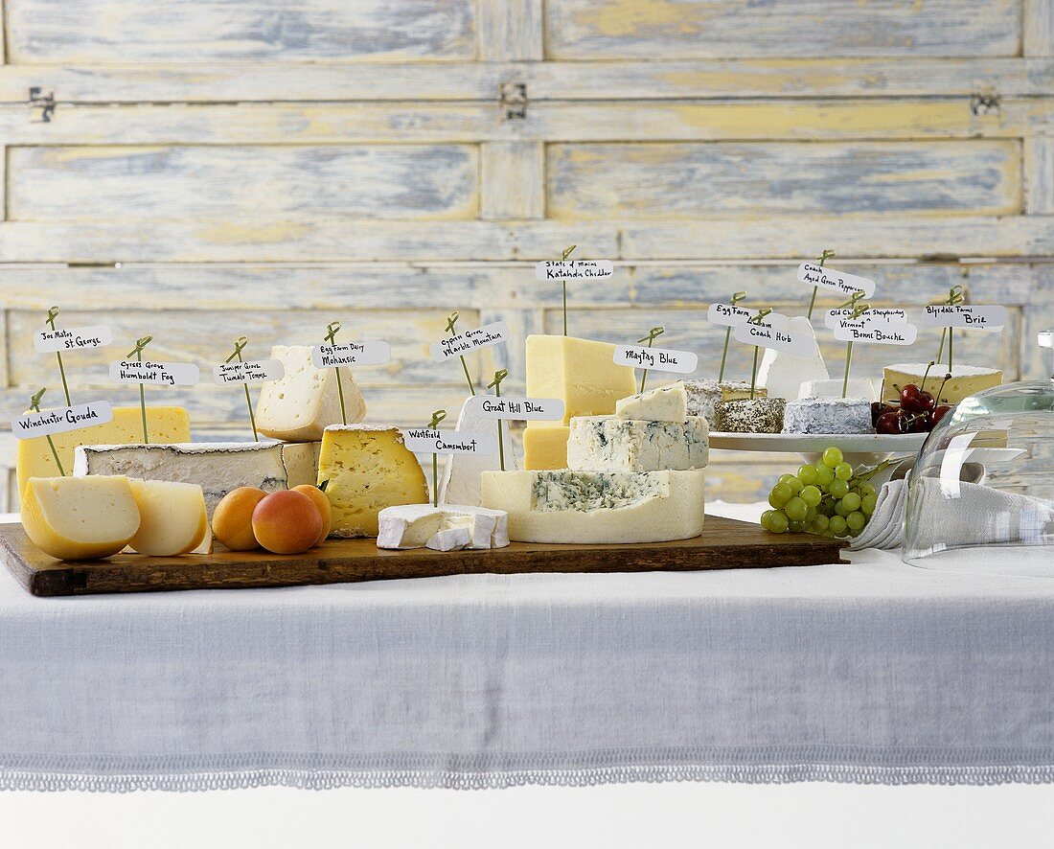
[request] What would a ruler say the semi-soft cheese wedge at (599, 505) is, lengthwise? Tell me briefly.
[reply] Probably 0.17 meters.
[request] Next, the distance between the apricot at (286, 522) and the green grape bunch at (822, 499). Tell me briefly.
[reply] Best guess: 0.45 meters.
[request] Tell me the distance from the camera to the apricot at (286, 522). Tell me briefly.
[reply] Around 1.17 meters.
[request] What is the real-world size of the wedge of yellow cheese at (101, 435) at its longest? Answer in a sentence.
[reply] I make the wedge of yellow cheese at (101, 435) about 0.17 meters.
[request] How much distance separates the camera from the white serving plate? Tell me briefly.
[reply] Close to 1.34 meters.
